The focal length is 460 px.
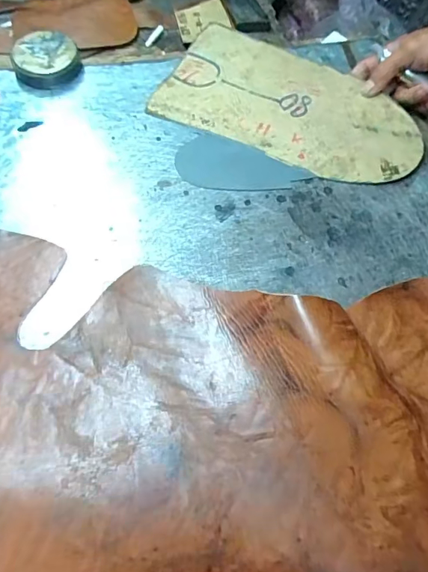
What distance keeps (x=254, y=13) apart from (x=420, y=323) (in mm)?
509

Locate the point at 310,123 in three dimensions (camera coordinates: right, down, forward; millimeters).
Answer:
(109, -182, 510)

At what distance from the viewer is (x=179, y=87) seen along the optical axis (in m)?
0.53

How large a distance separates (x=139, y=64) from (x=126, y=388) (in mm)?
401

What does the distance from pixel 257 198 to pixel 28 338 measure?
10.21 inches

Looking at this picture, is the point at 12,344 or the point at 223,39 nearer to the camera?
the point at 12,344

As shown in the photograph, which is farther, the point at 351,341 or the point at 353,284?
the point at 353,284

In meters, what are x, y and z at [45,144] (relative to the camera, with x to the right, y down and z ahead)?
(-0.185, -0.155, 0.490)

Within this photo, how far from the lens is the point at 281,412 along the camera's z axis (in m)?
0.36

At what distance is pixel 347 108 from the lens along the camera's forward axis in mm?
519

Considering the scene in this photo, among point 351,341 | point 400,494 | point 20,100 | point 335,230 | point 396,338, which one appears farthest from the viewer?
point 20,100

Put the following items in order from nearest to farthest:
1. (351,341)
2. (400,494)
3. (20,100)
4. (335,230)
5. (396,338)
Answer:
(400,494), (351,341), (396,338), (335,230), (20,100)

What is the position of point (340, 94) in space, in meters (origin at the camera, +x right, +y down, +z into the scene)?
(0.148, -0.223, 0.529)

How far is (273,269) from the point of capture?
0.43 m

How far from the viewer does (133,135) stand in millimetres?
503

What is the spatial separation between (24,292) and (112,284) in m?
0.08

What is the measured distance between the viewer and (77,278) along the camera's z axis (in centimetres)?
41.1

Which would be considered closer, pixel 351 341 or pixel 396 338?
pixel 351 341

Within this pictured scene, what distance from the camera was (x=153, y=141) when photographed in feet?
1.65

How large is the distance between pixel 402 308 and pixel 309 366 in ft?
0.40

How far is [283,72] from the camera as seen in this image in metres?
0.54

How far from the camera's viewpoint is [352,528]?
327 mm

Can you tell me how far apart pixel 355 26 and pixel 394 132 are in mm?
1335
